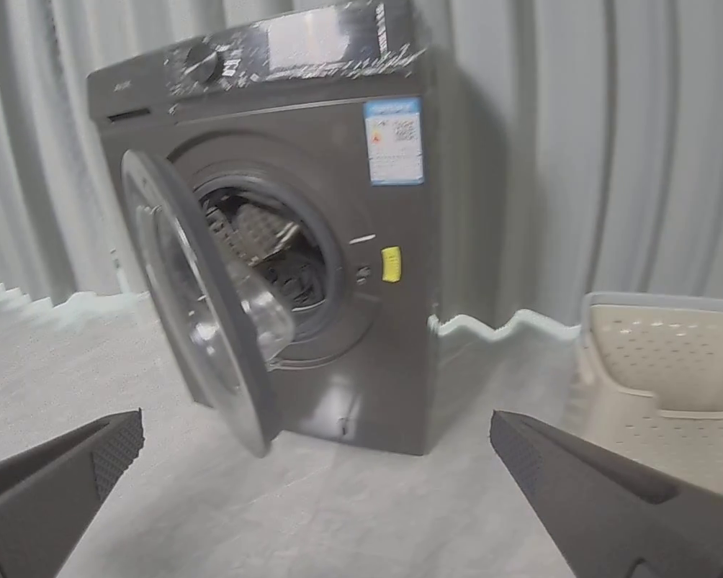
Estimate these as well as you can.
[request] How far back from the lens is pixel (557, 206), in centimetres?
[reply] About 93.6 centimetres.
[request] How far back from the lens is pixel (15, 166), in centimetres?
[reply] About 101.4 centimetres.
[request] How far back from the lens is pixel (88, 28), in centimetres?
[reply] About 89.0 centimetres.
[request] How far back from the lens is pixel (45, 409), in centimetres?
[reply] About 88.5 centimetres.
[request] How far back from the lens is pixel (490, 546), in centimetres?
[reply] About 61.8 centimetres.
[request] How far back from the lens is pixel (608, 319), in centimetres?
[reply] About 66.0 centimetres.
